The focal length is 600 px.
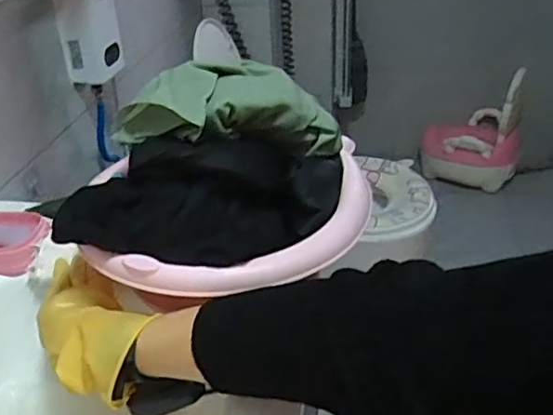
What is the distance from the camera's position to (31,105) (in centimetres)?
99.7

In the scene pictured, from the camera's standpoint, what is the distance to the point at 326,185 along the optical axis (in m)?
0.579

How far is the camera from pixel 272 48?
2120 mm

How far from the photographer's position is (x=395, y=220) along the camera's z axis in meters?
1.425

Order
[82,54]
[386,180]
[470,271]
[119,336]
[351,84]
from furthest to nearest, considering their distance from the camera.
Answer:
[351,84] > [386,180] > [82,54] > [119,336] > [470,271]

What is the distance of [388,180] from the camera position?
1654 millimetres

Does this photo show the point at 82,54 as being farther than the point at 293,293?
Yes

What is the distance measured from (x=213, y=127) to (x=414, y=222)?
949 millimetres

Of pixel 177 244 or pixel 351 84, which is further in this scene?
pixel 351 84

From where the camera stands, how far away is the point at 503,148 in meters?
2.216

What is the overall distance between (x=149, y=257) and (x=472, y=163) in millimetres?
1927

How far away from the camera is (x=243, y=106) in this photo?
0.557 meters

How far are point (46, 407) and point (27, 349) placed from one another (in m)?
0.068

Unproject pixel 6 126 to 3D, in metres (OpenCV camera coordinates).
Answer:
(-0.445, -0.134, 0.939)

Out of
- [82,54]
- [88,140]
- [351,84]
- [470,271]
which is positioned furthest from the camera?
[351,84]

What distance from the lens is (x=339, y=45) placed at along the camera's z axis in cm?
228.9

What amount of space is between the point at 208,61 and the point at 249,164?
1.009 metres

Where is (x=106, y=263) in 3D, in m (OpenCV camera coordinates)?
(-0.155, 0.051, 0.537)

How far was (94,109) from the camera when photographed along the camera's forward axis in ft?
3.873

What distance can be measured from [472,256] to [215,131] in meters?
2.020

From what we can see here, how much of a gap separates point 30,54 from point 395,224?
0.872m

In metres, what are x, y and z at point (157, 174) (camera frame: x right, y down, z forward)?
(-0.107, -0.030, 0.531)

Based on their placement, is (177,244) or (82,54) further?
(82,54)
